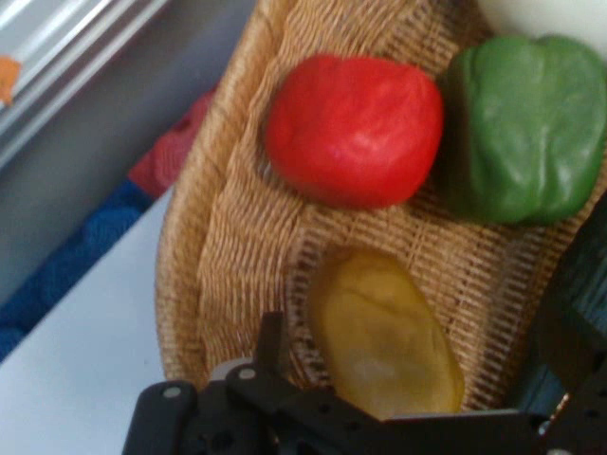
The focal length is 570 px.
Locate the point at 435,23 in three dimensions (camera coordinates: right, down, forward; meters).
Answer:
(0.071, -0.109, 0.310)

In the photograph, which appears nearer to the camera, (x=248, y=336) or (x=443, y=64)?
(x=248, y=336)

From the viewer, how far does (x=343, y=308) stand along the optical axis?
22.2 cm

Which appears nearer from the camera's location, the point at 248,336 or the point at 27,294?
the point at 248,336

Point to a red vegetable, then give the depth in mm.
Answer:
[353,128], 230 mm

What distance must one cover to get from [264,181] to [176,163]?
0.892ft

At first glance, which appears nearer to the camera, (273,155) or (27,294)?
(273,155)

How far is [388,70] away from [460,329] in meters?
0.13

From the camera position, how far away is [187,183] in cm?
22.8

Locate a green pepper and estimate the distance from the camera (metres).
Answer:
(526, 128), 0.231 metres

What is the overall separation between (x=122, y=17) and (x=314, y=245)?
0.827 ft

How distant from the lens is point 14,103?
0.39 metres

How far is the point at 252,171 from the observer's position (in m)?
0.27

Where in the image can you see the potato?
(385, 332)

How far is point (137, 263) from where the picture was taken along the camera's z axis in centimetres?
31.9

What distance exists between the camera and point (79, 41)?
15.97 inches

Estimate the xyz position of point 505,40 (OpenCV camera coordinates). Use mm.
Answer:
(82, -76, 237)

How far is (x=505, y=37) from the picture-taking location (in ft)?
0.78

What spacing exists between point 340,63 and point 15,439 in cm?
25.7

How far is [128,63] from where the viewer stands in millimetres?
488
